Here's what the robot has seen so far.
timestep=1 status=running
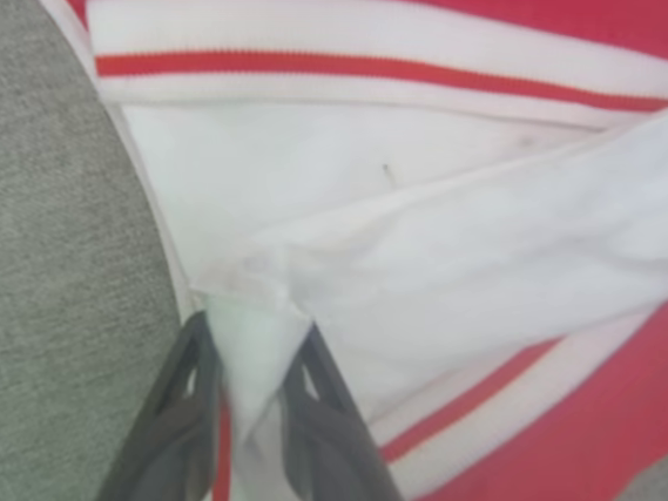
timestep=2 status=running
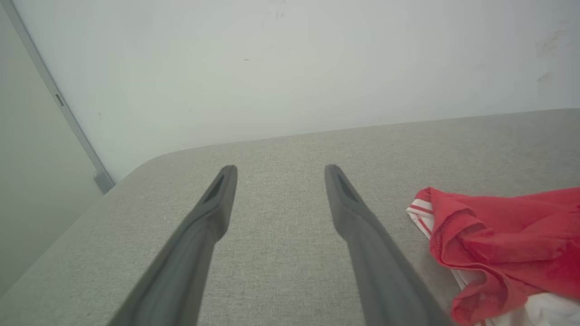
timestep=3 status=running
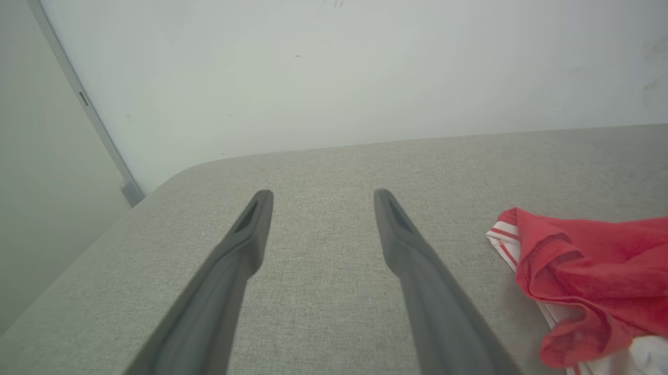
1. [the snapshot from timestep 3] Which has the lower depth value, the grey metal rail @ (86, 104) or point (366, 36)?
The closer one is point (366, 36).
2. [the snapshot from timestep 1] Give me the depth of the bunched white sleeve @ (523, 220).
Somewhere near 0.119 m.
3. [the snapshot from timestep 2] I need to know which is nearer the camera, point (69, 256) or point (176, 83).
Point (69, 256).
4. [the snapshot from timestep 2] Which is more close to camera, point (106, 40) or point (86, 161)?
That would be point (106, 40).
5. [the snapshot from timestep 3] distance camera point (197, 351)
The camera is 0.058 m from point (197, 351).
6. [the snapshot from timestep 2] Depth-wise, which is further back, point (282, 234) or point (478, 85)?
That would be point (478, 85).
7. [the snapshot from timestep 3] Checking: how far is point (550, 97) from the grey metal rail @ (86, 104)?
It comes to 1.238 m.
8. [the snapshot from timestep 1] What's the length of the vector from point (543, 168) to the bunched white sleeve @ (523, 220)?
It comes to 0.012 m.
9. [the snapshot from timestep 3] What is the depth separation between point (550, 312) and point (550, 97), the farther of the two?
0.427 m more distance.
